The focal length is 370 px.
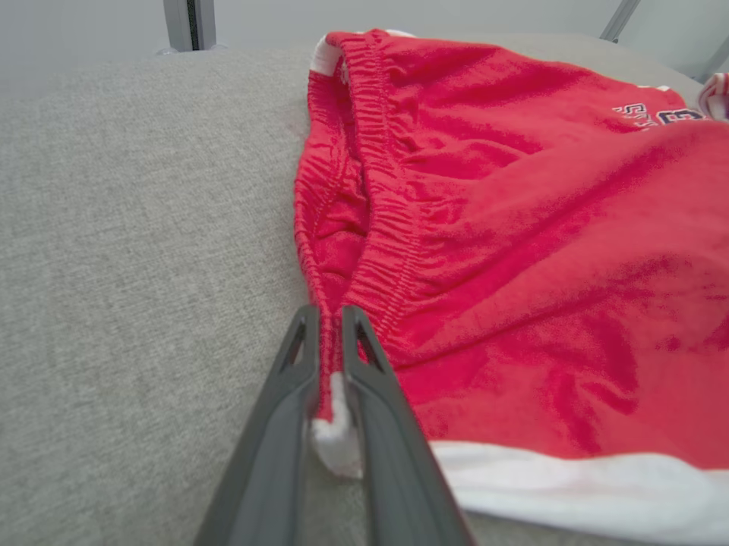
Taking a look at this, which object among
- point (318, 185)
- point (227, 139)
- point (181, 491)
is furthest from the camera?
point (227, 139)

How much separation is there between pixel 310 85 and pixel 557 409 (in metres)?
0.18

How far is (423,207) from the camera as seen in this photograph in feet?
0.49

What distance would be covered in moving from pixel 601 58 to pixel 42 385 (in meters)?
0.52

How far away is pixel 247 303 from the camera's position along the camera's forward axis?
116mm

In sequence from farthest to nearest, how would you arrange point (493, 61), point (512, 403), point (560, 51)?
point (560, 51) → point (493, 61) → point (512, 403)

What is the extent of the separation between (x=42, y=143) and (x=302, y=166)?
116mm

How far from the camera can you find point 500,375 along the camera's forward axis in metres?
0.11

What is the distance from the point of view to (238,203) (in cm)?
14.4

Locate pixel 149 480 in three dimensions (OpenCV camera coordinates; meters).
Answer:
(-0.051, 0.049, 0.082)

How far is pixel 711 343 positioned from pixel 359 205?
132 mm

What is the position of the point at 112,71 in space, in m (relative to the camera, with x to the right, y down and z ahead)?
(-0.148, -0.119, 0.209)

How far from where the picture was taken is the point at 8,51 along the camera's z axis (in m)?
0.41

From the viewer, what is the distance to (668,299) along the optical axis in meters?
0.13

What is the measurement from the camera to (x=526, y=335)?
0.399 feet

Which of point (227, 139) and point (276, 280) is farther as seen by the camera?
point (227, 139)

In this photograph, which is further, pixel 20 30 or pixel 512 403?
pixel 20 30

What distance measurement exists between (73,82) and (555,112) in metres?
0.28

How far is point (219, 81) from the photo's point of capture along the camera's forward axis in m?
0.21

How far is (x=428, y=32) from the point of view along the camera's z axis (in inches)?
27.96

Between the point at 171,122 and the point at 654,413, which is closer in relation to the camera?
the point at 654,413

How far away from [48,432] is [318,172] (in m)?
0.12

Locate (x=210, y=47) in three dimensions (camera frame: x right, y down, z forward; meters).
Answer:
(-0.225, -0.330, 0.534)
